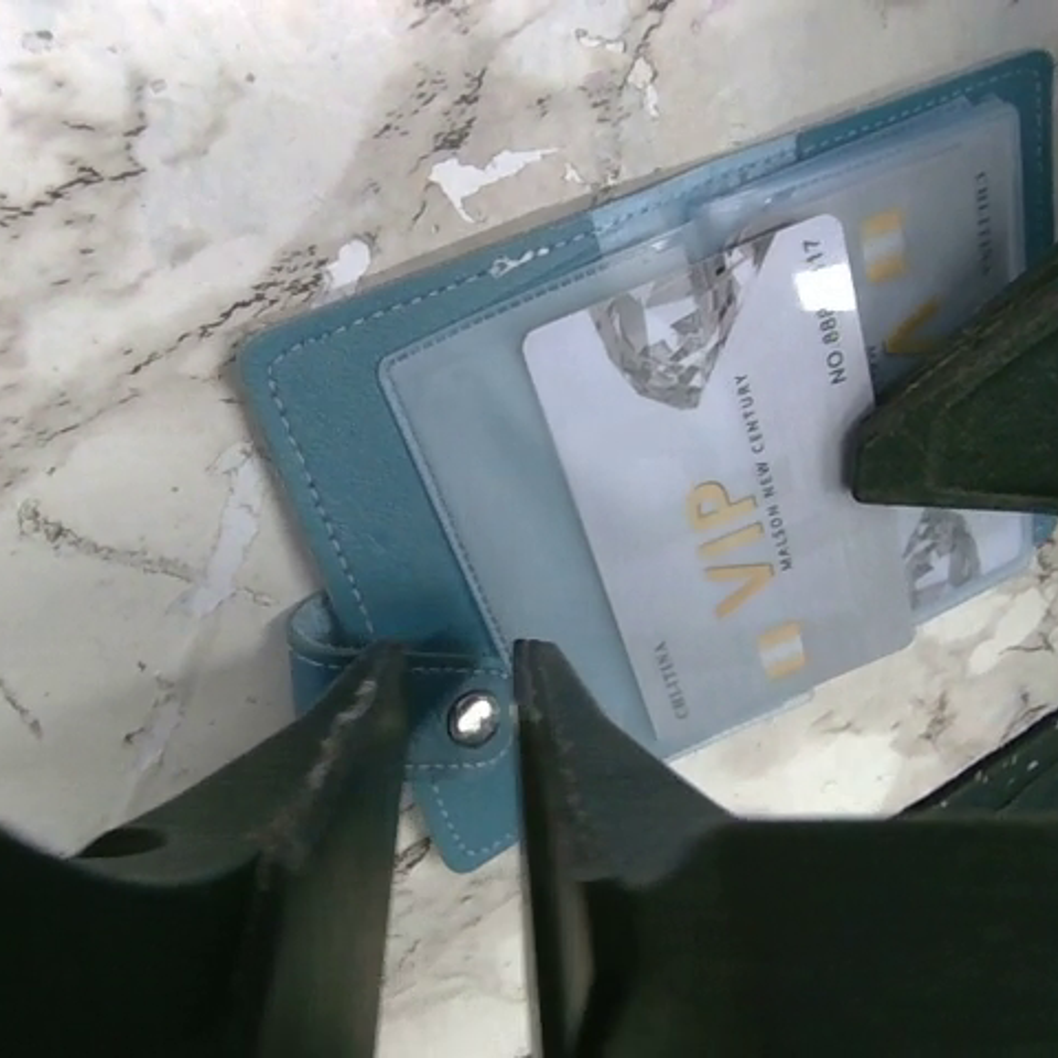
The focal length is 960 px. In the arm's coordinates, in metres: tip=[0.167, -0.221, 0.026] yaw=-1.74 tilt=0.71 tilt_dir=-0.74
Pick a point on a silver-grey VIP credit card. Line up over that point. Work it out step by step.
Silver-grey VIP credit card: at (732, 497)
Where the gripper would land: (439, 638)
Error right in the picture ≈ 0.050 m
Error up in the picture ≈ 0.021 m
Picture right, in the arm's axes = (cos(yaw), sin(yaw)) = (cos(-1.74), sin(-1.74)) = (-0.168, -0.986)
Picture up, in the arm's axes = (-sin(yaw), cos(yaw)) = (0.986, -0.168)
Move = error right × picture right + error up × picture up = 0.050 × (-0.168, -0.986) + 0.021 × (0.986, -0.168) = (0.012, -0.053) m
New position = tip + move = (0.167, -0.221) + (0.012, -0.053) = (0.179, -0.274) m
Length of the move = √(0.012² + (-0.053)²) = 0.054 m
Lined up before the move (within 0.02 m)? 0.054 ≥ 0.02, so no
